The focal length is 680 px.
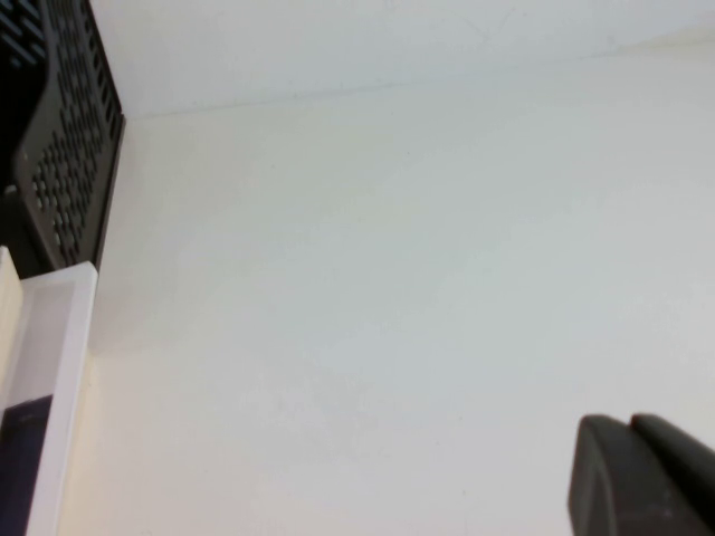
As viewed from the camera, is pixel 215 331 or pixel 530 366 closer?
pixel 530 366

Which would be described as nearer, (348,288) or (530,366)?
(530,366)

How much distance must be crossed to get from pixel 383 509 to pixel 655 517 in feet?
0.684

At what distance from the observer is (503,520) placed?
0.272 m

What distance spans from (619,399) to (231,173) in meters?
0.300

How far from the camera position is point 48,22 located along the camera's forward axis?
1.285ft

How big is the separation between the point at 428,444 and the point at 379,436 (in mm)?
22

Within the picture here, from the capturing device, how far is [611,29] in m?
0.578

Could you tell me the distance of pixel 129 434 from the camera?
31.6 cm

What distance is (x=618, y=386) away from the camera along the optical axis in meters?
0.318

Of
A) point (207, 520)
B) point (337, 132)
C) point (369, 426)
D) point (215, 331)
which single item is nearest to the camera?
point (207, 520)

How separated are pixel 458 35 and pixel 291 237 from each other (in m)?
0.254

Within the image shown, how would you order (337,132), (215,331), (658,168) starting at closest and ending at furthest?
1. (215,331)
2. (658,168)
3. (337,132)

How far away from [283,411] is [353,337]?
0.187 feet

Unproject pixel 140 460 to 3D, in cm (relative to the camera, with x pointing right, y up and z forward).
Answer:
(-9.6, -8.0, 30.5)

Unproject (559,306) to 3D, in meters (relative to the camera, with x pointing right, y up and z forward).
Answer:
(0.108, -0.013, 0.361)

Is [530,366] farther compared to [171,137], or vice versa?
[171,137]

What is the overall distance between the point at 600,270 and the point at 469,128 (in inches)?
6.94

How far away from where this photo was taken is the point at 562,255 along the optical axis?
1.288 feet

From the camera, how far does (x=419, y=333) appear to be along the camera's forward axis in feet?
1.156

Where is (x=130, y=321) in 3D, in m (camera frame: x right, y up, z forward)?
(-0.124, -0.021, 0.374)

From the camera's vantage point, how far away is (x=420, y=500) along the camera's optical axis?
28.1cm

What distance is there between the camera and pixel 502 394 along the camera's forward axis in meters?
0.319
